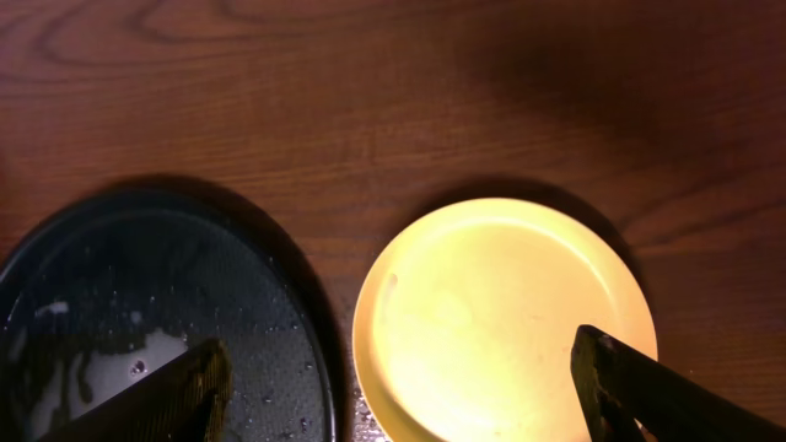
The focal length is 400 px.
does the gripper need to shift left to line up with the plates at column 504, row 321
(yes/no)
No.
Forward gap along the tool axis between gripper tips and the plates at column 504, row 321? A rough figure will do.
0.15 m.
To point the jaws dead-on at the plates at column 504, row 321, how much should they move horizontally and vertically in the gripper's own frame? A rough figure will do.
Right by 0.08 m, down by 0.11 m.
